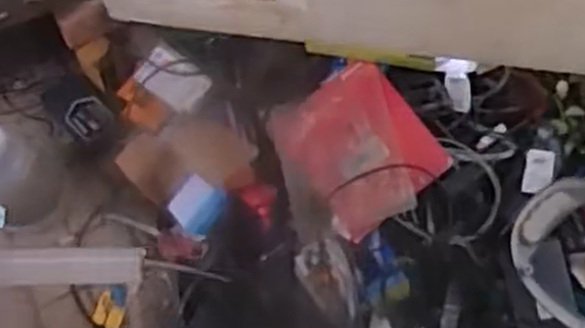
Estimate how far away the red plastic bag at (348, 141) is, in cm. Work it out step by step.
Edges: (309, 93), (403, 213)
Actual size ~ 25.3 cm
Apparent size = sqrt((403 - 309)**2 + (213 - 93)**2) = 152 px
Focal length ~ 820 px
Depth = focal length * actual size / apparent size = 820 * 25.3 / 152 = 136.5 cm
